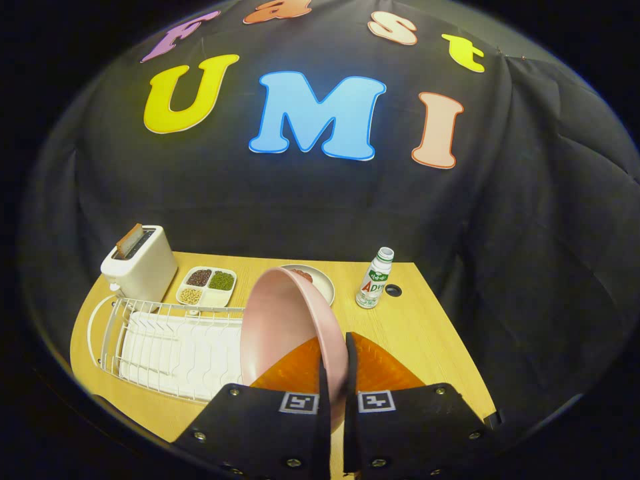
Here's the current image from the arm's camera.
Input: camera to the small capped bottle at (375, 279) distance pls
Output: 48.9 cm
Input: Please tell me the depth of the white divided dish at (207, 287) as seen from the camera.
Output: 53.5 cm
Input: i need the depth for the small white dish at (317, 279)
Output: 62.6 cm
